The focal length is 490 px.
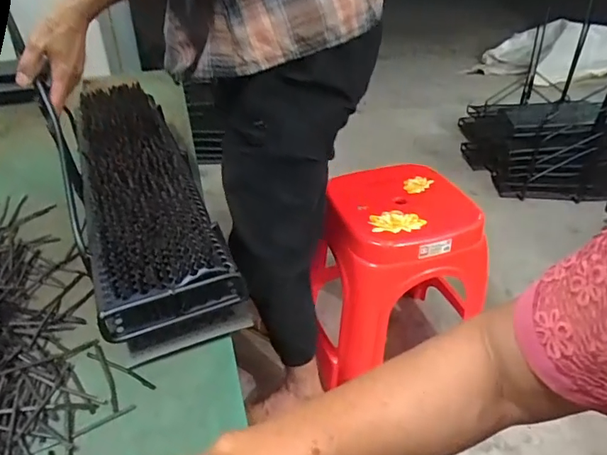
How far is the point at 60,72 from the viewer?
0.588 m

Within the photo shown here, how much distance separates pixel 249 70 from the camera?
24.71 inches

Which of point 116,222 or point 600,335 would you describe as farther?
point 116,222

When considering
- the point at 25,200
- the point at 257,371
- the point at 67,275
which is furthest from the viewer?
the point at 257,371

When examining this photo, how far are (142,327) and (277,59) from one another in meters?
0.362

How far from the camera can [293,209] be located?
790mm

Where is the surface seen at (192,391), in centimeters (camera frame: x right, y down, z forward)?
(-11.3, 16.7, 49.4)

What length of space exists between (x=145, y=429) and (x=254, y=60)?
17.49 inches

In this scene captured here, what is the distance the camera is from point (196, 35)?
68.5 centimetres

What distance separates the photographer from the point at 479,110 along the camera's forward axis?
2.524m

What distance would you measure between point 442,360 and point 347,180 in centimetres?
78.6

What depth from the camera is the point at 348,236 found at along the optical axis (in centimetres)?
95.1

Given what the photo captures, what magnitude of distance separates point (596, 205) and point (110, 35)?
204.5 centimetres

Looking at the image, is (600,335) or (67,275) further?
(67,275)

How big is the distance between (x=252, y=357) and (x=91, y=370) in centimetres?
82.4

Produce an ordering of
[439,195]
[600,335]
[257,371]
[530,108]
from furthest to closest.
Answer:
[530,108] > [257,371] > [439,195] > [600,335]

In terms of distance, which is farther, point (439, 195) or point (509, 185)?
point (509, 185)

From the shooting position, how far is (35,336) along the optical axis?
551 millimetres

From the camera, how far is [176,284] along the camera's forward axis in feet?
1.626

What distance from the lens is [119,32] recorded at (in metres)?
1.859

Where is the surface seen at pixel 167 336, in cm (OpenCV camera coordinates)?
(-15.1, 12.2, 54.0)

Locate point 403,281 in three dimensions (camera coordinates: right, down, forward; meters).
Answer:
(0.203, 0.109, 0.989)

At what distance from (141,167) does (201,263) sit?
0.219m
